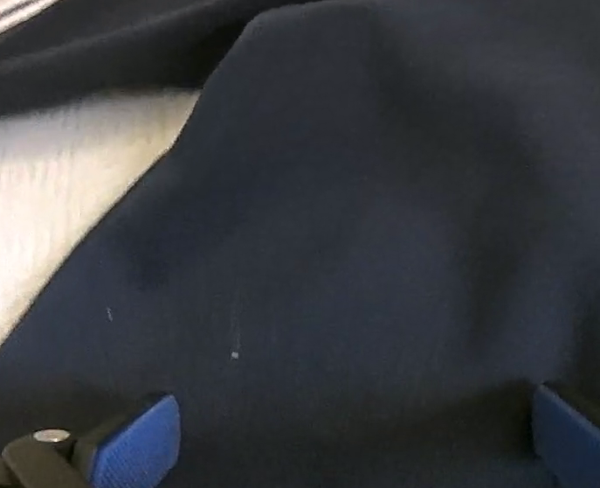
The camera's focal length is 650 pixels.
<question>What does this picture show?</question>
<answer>It's a close-up of dark navy fabric with a few pale specks, seen from above a gripper's blue-padded fingers, with a pale surface showing at the left.</answer>
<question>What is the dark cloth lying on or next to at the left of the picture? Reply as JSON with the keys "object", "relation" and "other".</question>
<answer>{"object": "dark cloth", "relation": "next to", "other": "pale surface"}</answer>
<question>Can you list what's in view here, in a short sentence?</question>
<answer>I can see dark navy fabric, a pale surface and two gripper fingers with blue pads.</answer>
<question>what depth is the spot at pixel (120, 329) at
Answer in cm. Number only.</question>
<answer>19.2</answer>
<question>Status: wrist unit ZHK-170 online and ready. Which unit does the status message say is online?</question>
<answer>The unit that's online is ZHK-170.</answer>
